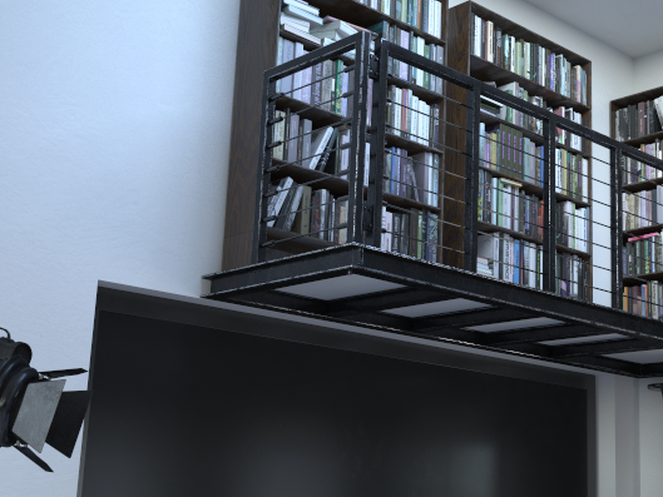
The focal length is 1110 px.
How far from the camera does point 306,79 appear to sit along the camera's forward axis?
4866 mm

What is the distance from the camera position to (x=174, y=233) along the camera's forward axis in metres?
4.64

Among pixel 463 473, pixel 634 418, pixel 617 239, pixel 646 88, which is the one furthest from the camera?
pixel 646 88

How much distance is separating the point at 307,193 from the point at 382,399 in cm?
120

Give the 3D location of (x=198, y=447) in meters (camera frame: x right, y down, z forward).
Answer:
(-0.55, 0.83, 4.69)

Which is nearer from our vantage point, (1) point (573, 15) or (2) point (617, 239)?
(2) point (617, 239)

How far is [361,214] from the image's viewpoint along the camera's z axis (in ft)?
13.3

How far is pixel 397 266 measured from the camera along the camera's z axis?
163 inches

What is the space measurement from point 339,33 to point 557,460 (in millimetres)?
2764

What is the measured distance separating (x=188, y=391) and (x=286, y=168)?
1.02 meters

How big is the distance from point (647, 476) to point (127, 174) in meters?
3.71

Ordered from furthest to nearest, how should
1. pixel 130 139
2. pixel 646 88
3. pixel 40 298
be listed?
pixel 646 88, pixel 130 139, pixel 40 298

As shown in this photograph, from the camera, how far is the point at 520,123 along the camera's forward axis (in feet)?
19.0

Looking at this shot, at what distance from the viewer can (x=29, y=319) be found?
417 cm

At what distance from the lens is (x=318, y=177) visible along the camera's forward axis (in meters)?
4.85

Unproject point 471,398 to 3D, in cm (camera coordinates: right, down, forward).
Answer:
(74, 79, 582)

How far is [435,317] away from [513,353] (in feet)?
2.62

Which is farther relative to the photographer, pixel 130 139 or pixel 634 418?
pixel 634 418

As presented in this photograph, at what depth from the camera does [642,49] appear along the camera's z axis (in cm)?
697

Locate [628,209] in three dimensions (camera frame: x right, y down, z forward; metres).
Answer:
(1.80, -0.24, 6.62)

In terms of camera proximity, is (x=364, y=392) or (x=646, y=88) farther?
(x=646, y=88)

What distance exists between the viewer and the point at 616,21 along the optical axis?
260 inches

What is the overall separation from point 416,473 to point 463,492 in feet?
1.15
